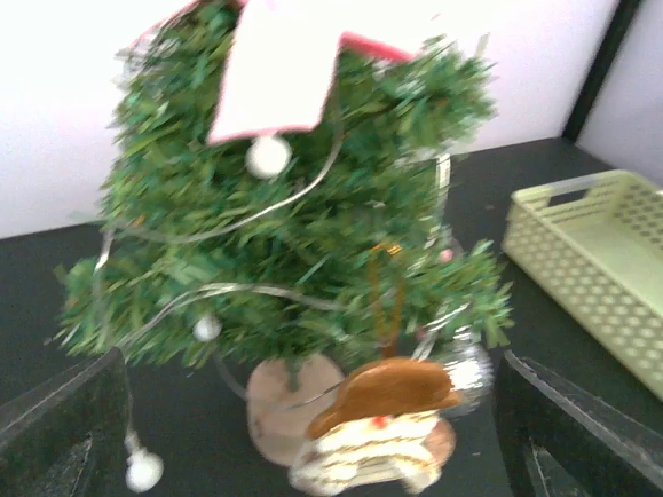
The hand-frame displacement from the fingertips to the brown-and-white hanging ornament @ x=383, y=421 is 2.8cm right, 8.0cm down and 5.9cm forward.
